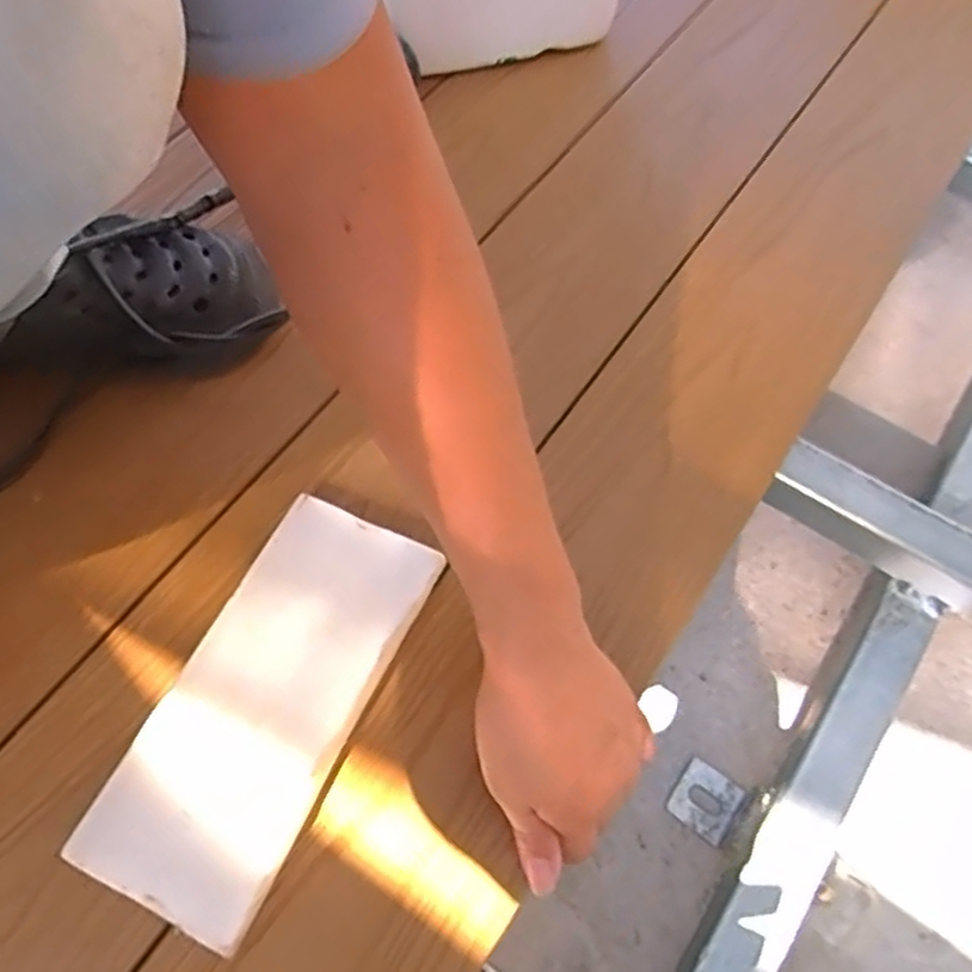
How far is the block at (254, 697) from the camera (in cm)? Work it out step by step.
Opposite edges: (376, 526), (143, 907)
True span: about 25.4 cm
Apparent span = sqrt((376 - 143)^2 + (907 - 526)^2) = 447 px
Focal length: about 780 px
Distance from the camera = focal length * true span / apparent span = 780 * 25.4 / 447 = 44.3 cm
